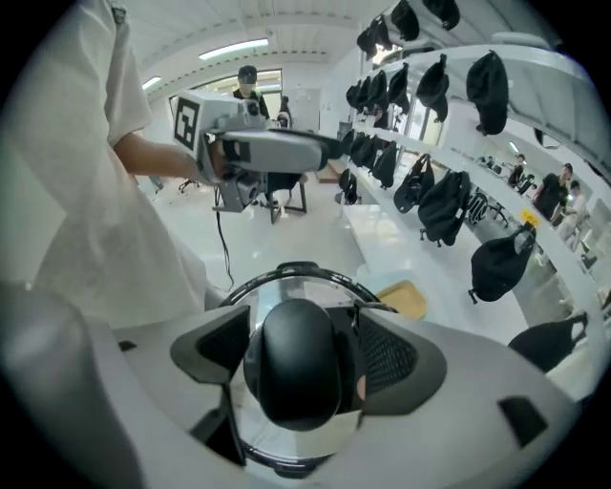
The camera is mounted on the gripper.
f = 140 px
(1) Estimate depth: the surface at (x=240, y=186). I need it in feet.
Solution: Its depth is about 0.5 feet.
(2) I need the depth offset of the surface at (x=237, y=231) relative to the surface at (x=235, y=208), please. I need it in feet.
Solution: Close to 4.4 feet.
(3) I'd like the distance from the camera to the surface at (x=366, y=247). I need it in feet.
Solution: Depth: 3.8 feet.
